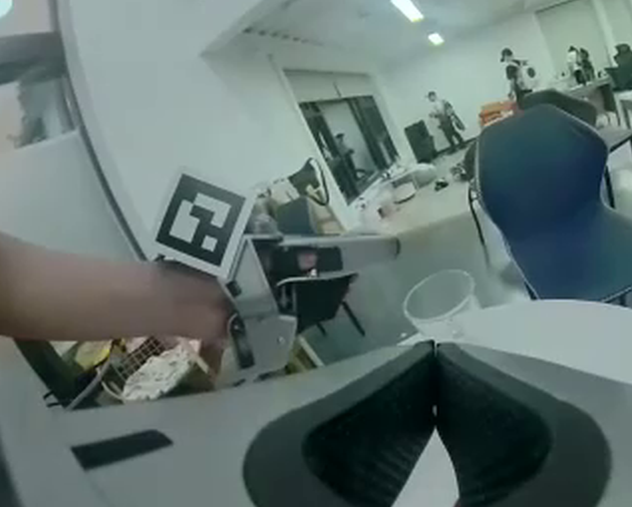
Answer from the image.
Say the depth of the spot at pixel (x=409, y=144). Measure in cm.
619.6 centimetres
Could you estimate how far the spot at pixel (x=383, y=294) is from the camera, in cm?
241.6 centimetres
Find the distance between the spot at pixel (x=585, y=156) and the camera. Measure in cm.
65.0 centimetres
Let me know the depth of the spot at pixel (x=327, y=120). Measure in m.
4.899 metres
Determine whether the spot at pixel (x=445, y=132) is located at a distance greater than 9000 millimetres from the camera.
no
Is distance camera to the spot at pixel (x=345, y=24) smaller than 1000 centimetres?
yes
